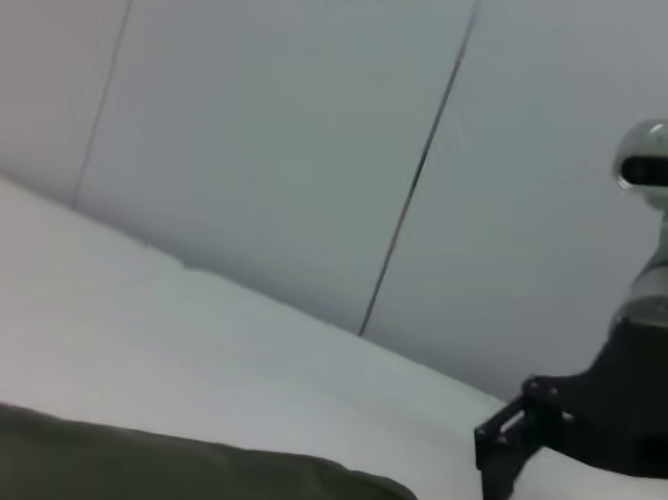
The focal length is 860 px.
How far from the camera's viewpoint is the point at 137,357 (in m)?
0.664

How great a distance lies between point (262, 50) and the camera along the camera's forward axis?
0.935m

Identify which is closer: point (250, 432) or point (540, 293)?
point (250, 432)

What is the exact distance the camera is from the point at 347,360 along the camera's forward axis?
0.821 m

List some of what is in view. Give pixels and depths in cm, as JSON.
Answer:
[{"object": "pale grey panelled wall", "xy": [300, 66], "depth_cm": 92.4}]

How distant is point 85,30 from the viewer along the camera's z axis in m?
1.001

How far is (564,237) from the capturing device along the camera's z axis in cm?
86.0

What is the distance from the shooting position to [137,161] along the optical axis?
100.1 centimetres

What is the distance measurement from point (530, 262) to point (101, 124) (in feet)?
1.689

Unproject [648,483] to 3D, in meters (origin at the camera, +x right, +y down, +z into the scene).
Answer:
(0.272, 0.202, 0.767)

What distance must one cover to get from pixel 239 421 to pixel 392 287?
0.342 metres

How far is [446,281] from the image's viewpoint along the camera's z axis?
90.1 cm

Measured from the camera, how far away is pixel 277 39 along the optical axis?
92.8cm

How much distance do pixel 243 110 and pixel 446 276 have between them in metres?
0.288

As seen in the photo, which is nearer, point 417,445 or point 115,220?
point 417,445

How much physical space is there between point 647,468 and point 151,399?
32.6 cm

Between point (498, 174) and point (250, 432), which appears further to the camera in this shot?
point (498, 174)

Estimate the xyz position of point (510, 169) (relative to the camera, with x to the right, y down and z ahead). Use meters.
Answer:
(0.177, -0.081, 0.868)
